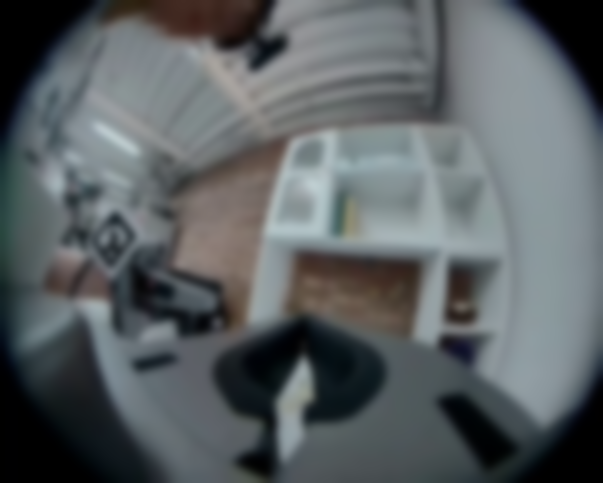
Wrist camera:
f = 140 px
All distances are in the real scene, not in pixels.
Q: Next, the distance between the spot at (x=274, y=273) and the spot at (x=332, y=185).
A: 529 millimeters
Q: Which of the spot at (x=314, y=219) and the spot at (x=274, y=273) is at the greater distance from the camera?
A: I'd go with the spot at (x=274, y=273).
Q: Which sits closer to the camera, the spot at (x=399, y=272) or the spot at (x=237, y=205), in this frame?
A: The spot at (x=399, y=272), it seems.
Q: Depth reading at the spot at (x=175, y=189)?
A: The camera is 3126 millimeters from the spot at (x=175, y=189).
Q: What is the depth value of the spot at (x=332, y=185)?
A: About 607 millimeters.
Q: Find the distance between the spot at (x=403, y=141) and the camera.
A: Somewhere near 626 millimeters.
